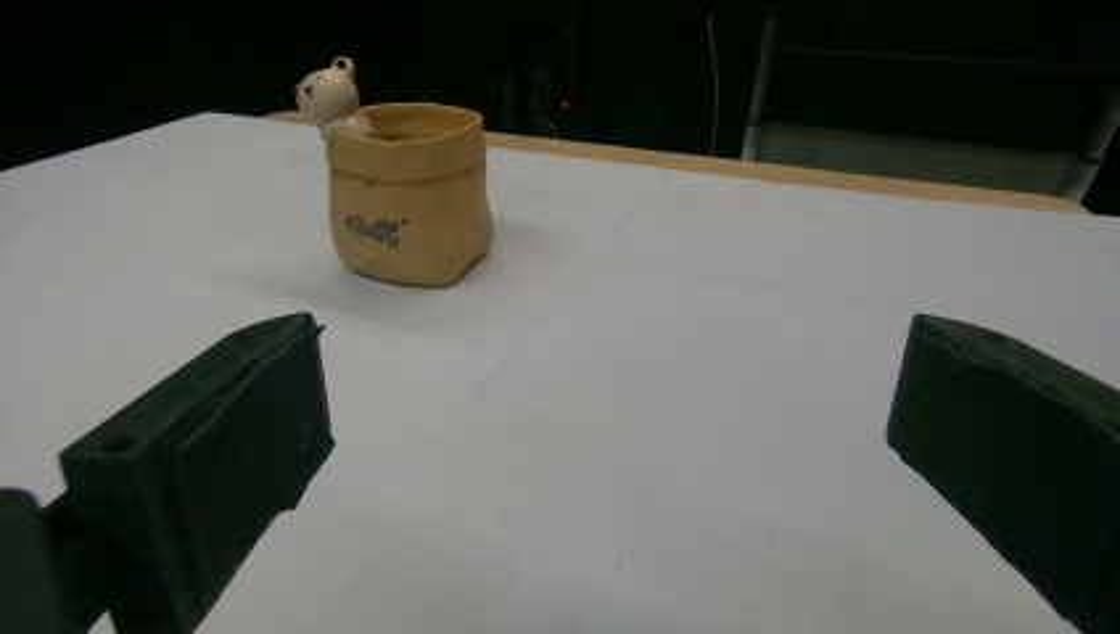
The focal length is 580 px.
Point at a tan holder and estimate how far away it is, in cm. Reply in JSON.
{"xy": [410, 207], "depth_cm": 27.1}
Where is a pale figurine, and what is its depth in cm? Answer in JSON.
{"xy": [323, 91], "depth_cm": 25.8}
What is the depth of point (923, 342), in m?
0.082
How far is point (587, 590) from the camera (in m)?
0.158
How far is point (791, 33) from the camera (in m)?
1.459
